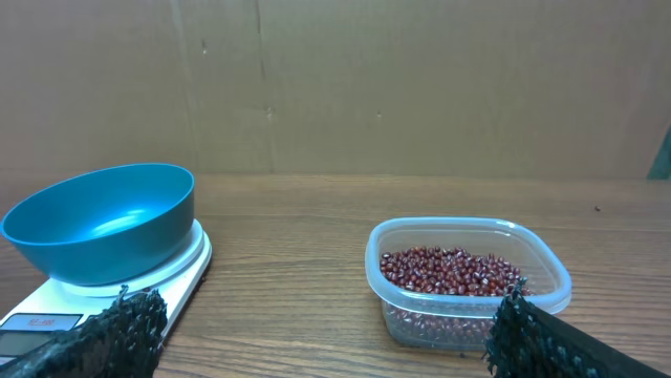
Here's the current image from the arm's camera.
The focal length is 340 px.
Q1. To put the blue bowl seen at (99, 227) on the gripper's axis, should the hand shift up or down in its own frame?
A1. down

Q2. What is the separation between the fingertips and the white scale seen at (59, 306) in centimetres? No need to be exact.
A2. 35

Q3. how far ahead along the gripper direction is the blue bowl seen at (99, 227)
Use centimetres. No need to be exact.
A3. 27

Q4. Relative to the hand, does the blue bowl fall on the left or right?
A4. left

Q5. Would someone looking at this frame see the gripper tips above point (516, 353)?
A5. yes

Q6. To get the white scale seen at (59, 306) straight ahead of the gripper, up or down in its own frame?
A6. down

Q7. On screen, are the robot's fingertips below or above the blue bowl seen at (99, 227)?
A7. below

